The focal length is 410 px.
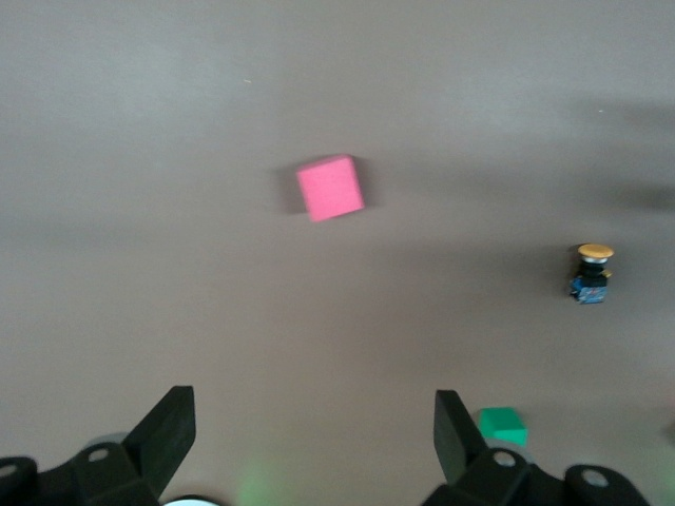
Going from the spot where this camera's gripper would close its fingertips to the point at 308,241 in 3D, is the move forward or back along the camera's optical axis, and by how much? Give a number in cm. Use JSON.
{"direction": "forward", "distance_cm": 36.9}

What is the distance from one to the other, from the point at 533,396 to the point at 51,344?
2.325ft

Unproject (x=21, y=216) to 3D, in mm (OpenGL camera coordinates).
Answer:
(-396, 51, -503)

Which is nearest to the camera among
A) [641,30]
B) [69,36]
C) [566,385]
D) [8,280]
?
[69,36]

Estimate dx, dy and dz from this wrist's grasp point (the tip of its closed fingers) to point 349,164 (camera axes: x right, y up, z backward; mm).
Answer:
(20, 163, -282)

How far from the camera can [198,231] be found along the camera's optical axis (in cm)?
52.1

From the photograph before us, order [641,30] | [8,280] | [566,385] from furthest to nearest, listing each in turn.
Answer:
[566,385]
[8,280]
[641,30]

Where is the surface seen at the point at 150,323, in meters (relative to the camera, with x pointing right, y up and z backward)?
(-0.261, -0.090, -0.557)

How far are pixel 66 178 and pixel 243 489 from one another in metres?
0.529

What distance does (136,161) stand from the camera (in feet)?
1.608

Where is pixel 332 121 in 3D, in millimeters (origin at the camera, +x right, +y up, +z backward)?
(-10, 163, -489)

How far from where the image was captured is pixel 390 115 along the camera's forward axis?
490mm

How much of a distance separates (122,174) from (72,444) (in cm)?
42.5

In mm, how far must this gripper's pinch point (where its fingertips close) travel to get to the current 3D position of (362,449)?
539

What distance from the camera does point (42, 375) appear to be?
573 mm

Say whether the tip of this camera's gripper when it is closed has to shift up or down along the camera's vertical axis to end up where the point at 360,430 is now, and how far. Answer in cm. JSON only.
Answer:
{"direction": "down", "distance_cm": 20.6}

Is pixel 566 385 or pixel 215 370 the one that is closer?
pixel 215 370

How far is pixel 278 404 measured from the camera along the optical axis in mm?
609

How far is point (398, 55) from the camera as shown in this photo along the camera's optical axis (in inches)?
18.51

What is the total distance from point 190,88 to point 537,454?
74.7cm

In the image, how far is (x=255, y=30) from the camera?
45.3 centimetres

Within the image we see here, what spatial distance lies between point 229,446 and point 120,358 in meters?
0.211

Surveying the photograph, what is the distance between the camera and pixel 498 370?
2.008 ft

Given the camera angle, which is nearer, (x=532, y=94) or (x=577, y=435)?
(x=532, y=94)

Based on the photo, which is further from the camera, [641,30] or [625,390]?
[625,390]

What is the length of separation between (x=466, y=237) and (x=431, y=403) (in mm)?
263

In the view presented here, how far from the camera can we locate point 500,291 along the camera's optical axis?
571 mm
